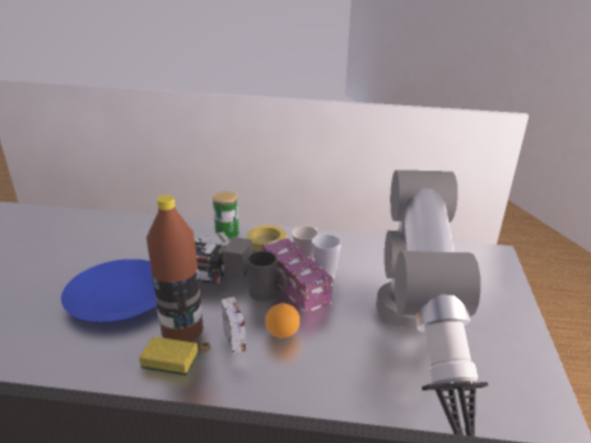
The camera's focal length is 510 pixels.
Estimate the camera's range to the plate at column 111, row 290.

Approx. 1200 millimetres.

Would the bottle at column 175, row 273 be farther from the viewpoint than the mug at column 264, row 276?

No.

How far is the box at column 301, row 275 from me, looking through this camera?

Approx. 1142 millimetres.

